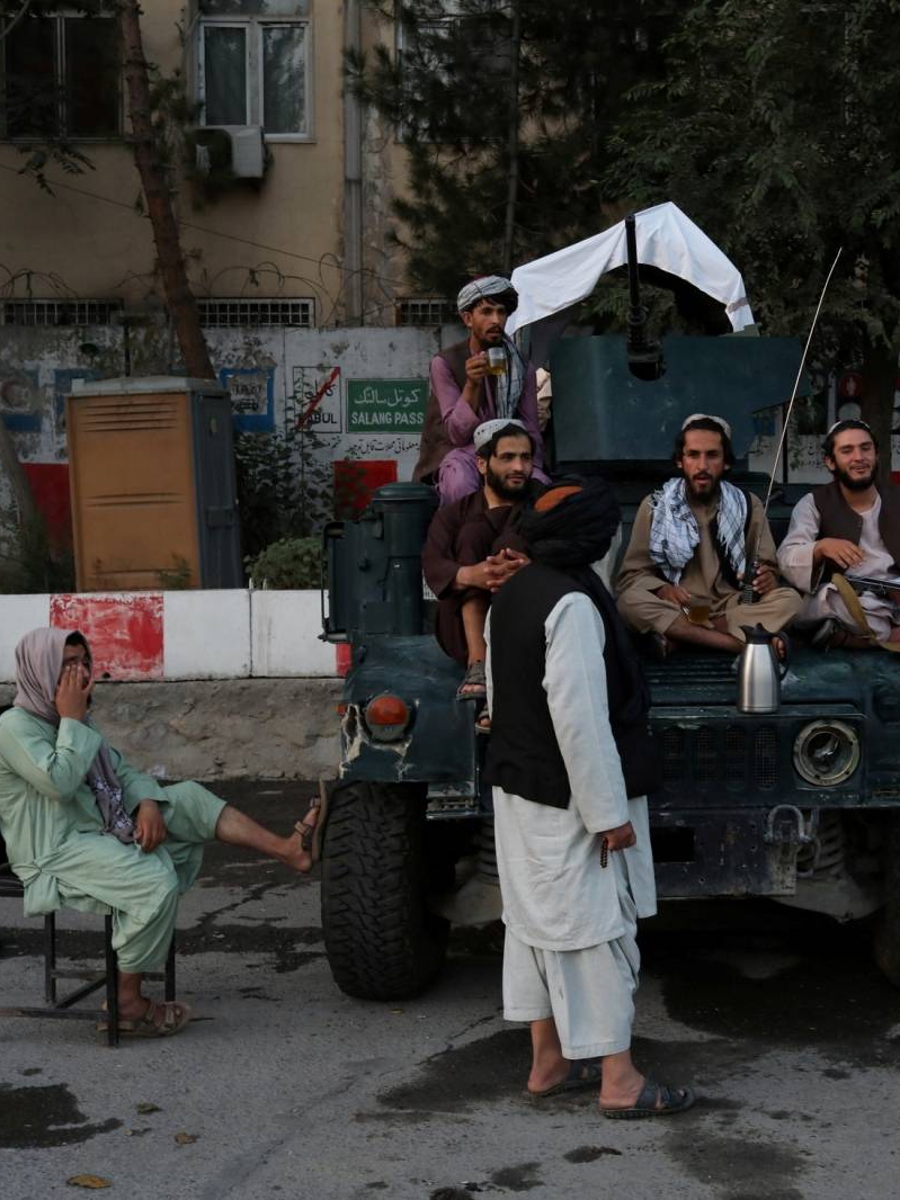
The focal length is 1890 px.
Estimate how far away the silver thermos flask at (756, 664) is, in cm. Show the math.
Edges: (757, 625), (760, 714)
Real span ≈ 28.1 cm
Apparent span = √((760 - 757)² + (714 - 625)²) = 89 px
Depth = focal length × real span / apparent span = 1890 × 28.1 / 89 = 596.7 cm
